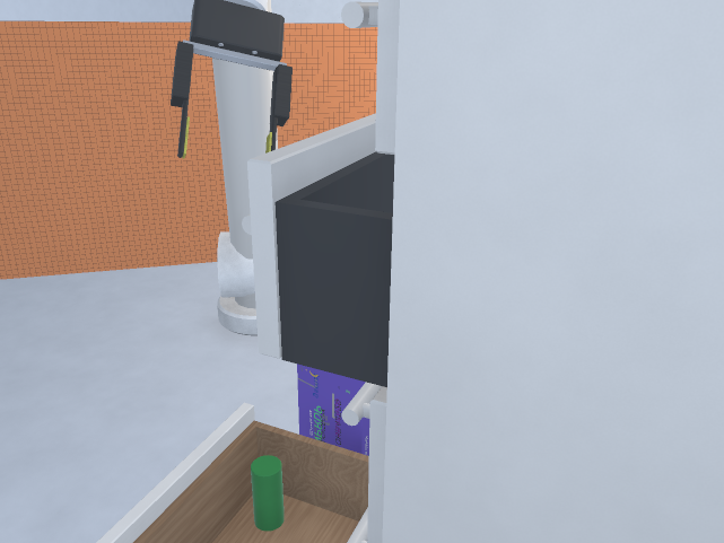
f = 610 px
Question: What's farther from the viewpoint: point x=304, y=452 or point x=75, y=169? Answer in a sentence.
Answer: Between point x=304, y=452 and point x=75, y=169, the one lying at greater depth is point x=75, y=169.

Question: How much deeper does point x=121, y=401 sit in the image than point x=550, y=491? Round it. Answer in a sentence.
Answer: The offset in depth of point x=121, y=401 relative to point x=550, y=491 is 0.56 meters.

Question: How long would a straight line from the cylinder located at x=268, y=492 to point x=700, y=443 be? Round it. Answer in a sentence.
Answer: The Euclidean distance from the cylinder located at x=268, y=492 to point x=700, y=443 measures 0.45 meters.

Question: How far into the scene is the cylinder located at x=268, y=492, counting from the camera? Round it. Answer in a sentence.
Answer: The cylinder located at x=268, y=492 lies at roughly 0.59 meters from the camera.

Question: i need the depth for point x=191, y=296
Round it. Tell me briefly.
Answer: The camera is separated from point x=191, y=296 by 1.10 meters.

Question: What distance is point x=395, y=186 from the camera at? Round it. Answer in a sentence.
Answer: The estimated depth of point x=395, y=186 from the camera is 0.23 meters.

